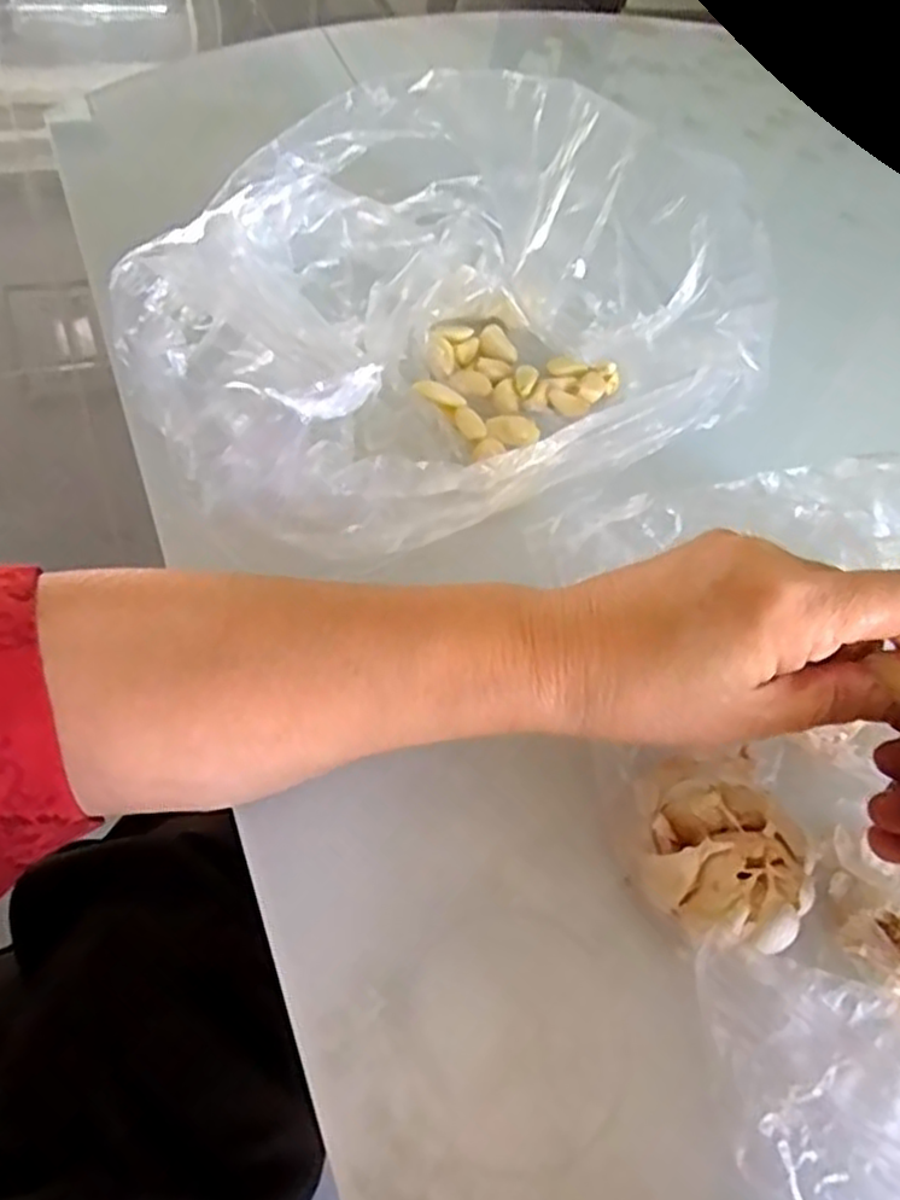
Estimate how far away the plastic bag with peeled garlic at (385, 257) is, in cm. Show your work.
Endpoints: (144, 419), (738, 174)
True size ≈ 28.2 cm
Apparent size = √((738 - 144)² + (419 - 174)²) = 643 px
Focal length ≈ 800 px
Distance from the camera = focal length · true size / apparent size = 800 · 28.2 / 643 = 35.1 cm
